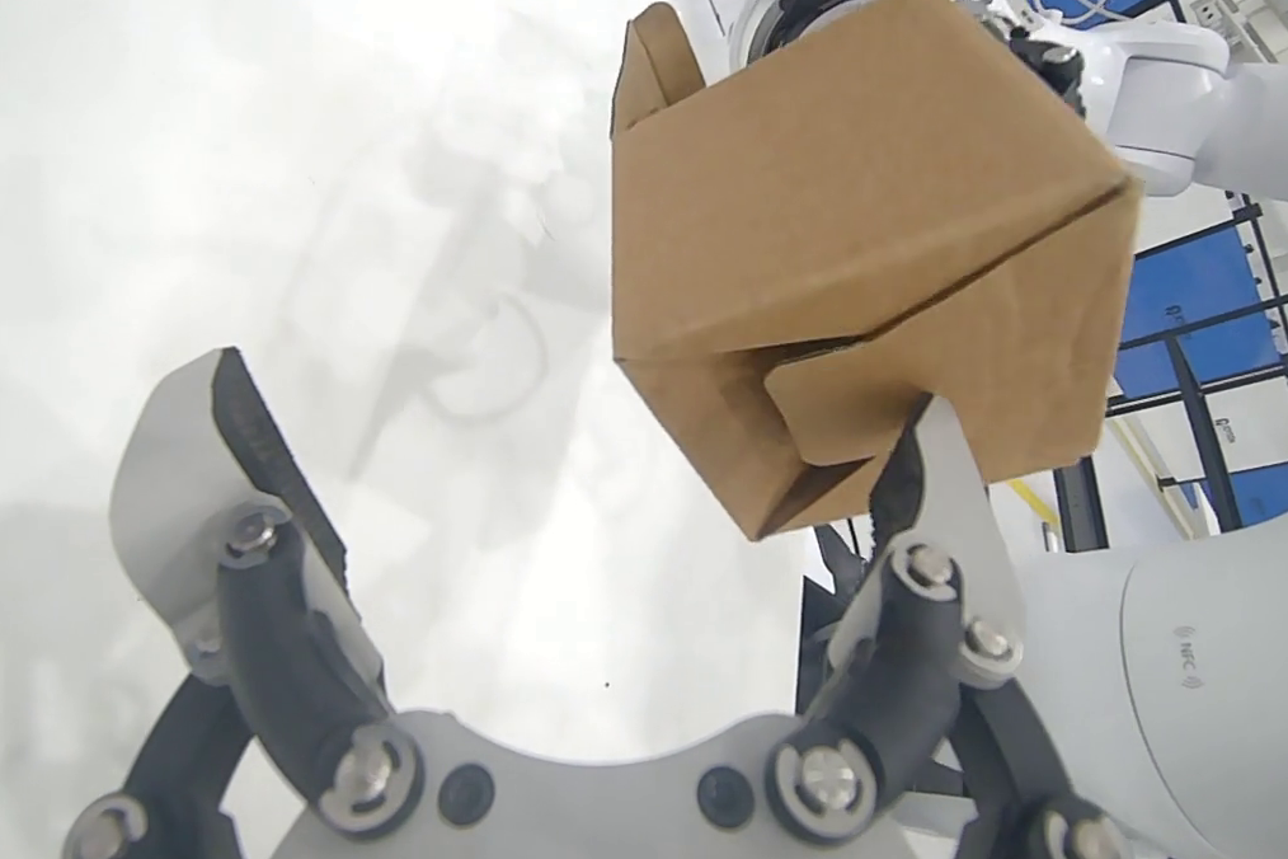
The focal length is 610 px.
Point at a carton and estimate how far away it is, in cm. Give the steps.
Position in the image: (855, 219)
Opposite edges: (613, 287), (1137, 220)
Size in pixels = √((1137 − 613)² + (287 − 220)²) = 528 px
Actual size ≈ 8.4 cm
Distance = focal length × actual size / size in pixels = 610 × 8.4 / 528 = 9.7 cm
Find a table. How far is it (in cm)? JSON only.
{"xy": [144, 65], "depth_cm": 23.8}
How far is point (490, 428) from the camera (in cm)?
30.2
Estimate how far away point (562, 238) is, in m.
0.378
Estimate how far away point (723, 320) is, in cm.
10.3
